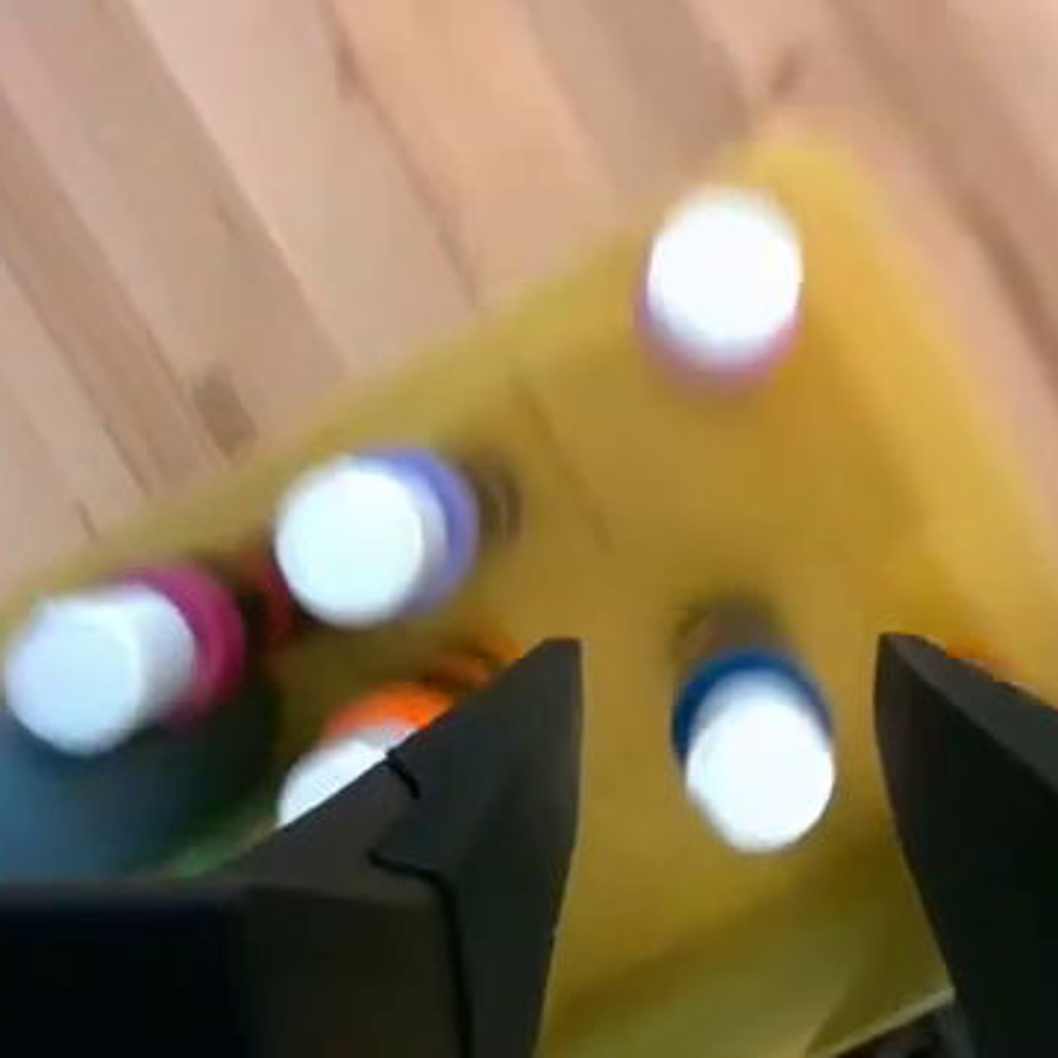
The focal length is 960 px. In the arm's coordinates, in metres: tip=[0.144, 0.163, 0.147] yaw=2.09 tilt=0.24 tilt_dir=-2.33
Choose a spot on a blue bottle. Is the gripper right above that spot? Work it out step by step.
Blue bottle: at (753, 753)
Where the gripper would land: (738, 512)
Error right in the picture ≈ 0.002 m
Error up in the picture ≈ -0.032 m
Picture right, in the arm's axes = (cos(yaw), sin(yaw)) = (cos(2.09), sin(2.09)) = (-0.496, 0.868)
Picture up, in the arm's axes = (-sin(yaw), cos(yaw)) = (-0.868, -0.496)
Move = error right × picture right + error up × picture up = 0.002 × (-0.496, 0.868) + (-0.032) × (-0.868, -0.496) = (0.027, 0.018) m
Goal = tip + move = (0.144, 0.163) + (0.027, 0.018) = (0.171, 0.181) m
Length of the move = √(0.027² + 0.018²) = 0.032 m
Lined up (within 0.02 m)? 0.032 ≥ 0.02, so no
